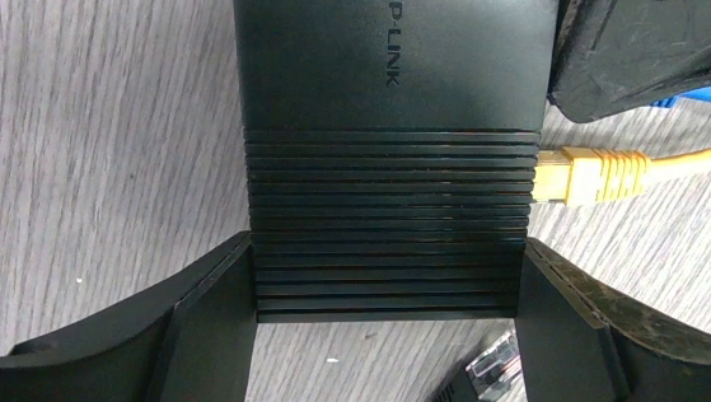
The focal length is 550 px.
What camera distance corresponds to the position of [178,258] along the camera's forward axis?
161 mm

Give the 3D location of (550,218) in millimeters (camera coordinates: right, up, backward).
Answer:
(57, -5, -157)

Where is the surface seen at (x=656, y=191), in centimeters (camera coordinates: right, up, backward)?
(8.8, 0.3, -15.4)

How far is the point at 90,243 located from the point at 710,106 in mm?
176

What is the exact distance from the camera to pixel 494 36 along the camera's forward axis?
107mm

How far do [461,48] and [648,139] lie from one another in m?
0.073

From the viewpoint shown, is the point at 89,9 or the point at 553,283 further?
the point at 89,9

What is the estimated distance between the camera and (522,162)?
0.390 feet

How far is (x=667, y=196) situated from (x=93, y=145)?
6.28 inches

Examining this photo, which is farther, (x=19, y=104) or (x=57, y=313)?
(x=57, y=313)

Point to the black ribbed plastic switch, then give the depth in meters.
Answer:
(389,22), 0.106 meters

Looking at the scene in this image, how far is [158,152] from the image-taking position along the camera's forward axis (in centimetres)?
14.7

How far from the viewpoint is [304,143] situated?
117 millimetres

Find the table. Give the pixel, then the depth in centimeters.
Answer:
(22, 124), 14.3 centimeters

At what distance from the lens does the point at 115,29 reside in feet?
0.435

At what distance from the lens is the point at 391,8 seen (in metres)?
0.105

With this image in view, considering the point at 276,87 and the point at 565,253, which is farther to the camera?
the point at 565,253

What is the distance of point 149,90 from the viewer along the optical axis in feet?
0.457

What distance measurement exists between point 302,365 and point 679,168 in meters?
0.127
